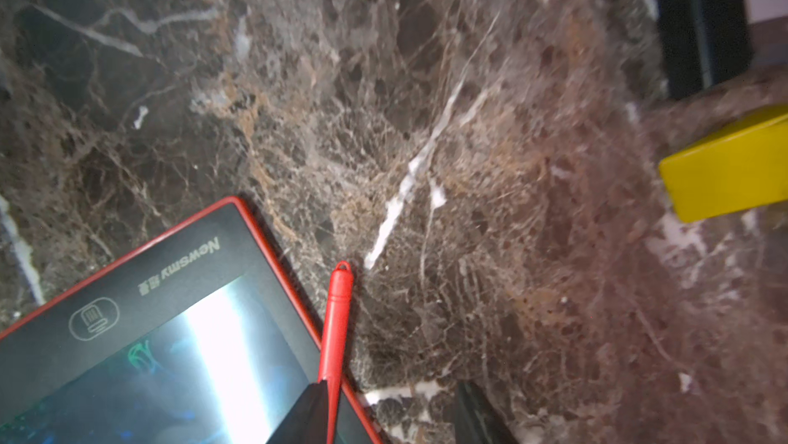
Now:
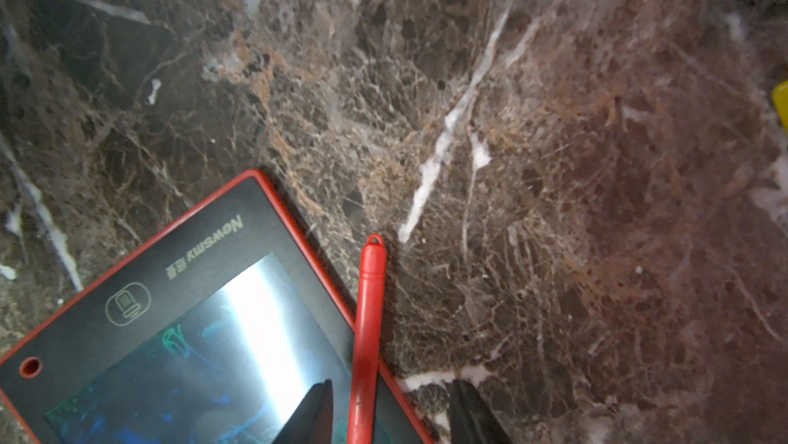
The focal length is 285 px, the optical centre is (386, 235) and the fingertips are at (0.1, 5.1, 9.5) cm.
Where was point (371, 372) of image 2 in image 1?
[335, 387]
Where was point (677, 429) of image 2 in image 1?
[594, 436]
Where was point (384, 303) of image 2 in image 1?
[349, 324]
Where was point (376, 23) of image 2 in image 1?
[353, 79]
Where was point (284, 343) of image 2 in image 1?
[251, 360]
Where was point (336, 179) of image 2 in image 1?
[310, 209]
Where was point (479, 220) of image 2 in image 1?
[434, 252]
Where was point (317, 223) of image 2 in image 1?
[291, 248]
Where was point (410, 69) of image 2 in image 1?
[380, 120]
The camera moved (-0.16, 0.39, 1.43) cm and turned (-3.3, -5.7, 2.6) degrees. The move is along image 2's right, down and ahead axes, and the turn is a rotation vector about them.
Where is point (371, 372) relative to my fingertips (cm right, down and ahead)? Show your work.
In image 1: (335, 387)
Lens distortion: small
With the camera's turn undone = (335, 387) rotated by (3.3, 5.7, -2.6) degrees = (371, 366)
Parallax in y = 366 - 372 = -6 px, too small to triangulate
Depth ~ 10.7 cm
Right of the camera ~ -0.6 cm
Down from the camera ~ 4.8 cm
Offset = (right, down, depth) - fingertips = (-0.6, 4.8, 10.7) - (0.1, 5.1, 9.5) = (-0.7, -0.3, 1.2) cm
If I closed now, would that point be between the fingertips? maybe
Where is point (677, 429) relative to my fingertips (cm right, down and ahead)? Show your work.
In image 1: (594, 436)
Lens distortion: small
With the camera's turn undone = (594, 436) rotated by (3.3, 5.7, -2.6) degrees = (641, 417)
Parallax in x = 641 - 677 = -36 px
Pixels from centre = 641 - 386 = 255 px
Depth = (focal length * move right - pixels from centre * move ahead) / parallax = (285 * (-0.16) - 255 * 1.43) / (-36) = (-45.6 - 364.65) / (-36) = -410.25 / (-36) = 11.4 cm
Right of the camera ~ 11.7 cm
Down from the camera ~ 7.3 cm
Offset = (right, down, depth) - fingertips = (11.7, 7.3, 11.4) - (0.1, 5.1, 9.5) = (11.6, 2.2, 1.9) cm
If I closed now, would that point be between the fingertips? no
